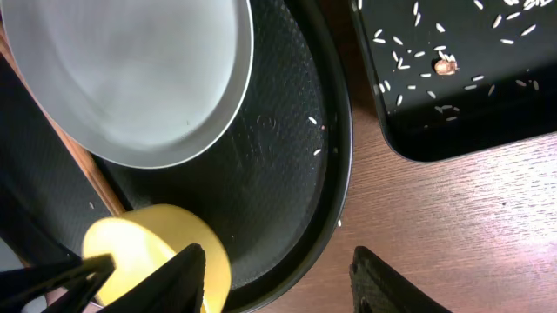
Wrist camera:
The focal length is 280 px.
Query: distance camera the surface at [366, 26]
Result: approximately 17.8 centimeters
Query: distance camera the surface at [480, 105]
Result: approximately 18.0 centimeters
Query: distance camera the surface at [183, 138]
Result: approximately 22.5 centimeters
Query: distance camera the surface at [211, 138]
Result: approximately 20.5 centimeters
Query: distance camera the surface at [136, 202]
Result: approximately 25.8 centimeters
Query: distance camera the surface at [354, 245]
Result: approximately 23.5 centimeters
